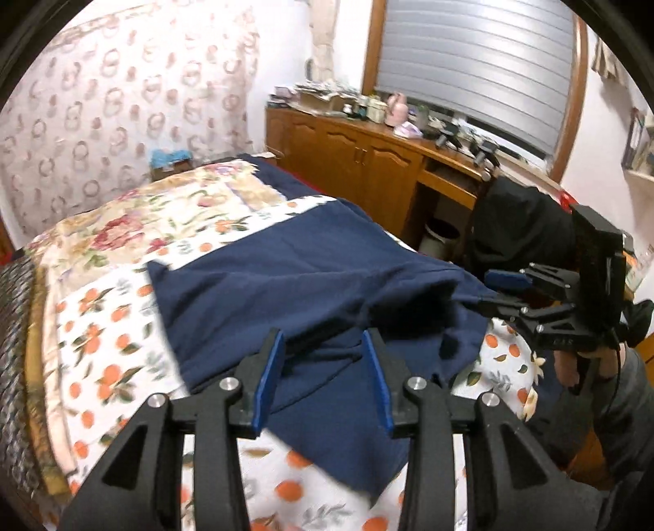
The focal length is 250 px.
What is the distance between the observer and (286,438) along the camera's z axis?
6.67 inches

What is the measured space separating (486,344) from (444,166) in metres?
1.204

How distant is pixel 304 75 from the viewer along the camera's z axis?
183.5 centimetres

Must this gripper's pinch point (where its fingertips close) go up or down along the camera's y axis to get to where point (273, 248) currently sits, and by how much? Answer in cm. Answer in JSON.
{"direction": "up", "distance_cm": 6.6}

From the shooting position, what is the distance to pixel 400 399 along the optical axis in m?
0.070

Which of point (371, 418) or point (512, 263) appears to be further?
point (512, 263)

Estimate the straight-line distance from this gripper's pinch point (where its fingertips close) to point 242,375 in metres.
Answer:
0.058

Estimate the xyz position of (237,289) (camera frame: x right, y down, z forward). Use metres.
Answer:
(-0.088, 0.019, 0.246)

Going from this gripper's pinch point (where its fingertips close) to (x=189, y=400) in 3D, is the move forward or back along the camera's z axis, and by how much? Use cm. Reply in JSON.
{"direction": "back", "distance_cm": 6.3}

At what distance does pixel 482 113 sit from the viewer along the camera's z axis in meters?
1.072

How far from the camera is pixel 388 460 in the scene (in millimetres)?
151

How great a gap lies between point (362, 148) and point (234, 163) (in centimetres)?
76.4

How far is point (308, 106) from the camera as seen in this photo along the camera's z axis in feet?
5.122

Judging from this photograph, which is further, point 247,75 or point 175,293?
point 247,75

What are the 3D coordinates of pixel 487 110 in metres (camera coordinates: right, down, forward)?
(0.984, -0.973, 1.037)

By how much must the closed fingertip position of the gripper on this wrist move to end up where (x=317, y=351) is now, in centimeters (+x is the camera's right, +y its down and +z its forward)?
(-0.6, 3.7, 8.7)

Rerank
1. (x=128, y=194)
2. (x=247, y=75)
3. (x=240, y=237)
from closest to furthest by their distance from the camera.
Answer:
(x=240, y=237) → (x=128, y=194) → (x=247, y=75)

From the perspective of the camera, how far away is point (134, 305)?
247 mm

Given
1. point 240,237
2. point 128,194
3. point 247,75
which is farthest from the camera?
point 247,75

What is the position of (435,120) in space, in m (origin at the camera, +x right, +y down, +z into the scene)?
(0.732, -0.986, 1.304)

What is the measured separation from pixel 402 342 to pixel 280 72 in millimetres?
2396

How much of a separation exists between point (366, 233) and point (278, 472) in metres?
0.335

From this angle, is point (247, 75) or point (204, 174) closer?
point (204, 174)

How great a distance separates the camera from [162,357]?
210mm

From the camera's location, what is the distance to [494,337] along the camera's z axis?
265 millimetres

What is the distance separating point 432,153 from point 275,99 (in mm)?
1499

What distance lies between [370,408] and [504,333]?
8.73 inches
